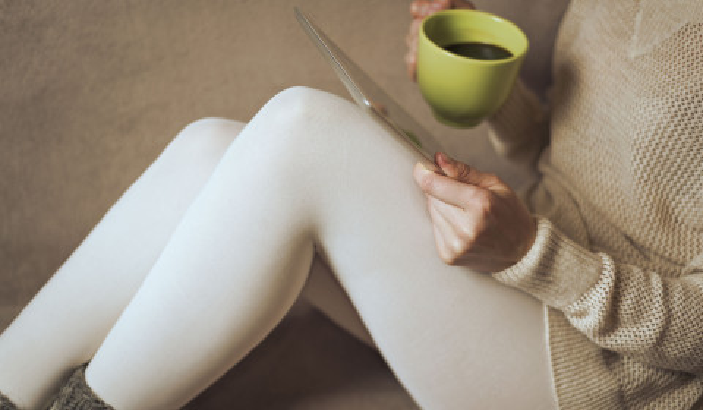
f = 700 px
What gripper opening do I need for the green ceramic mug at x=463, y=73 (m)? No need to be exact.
0.09 m
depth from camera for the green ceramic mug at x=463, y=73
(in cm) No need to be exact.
61 cm
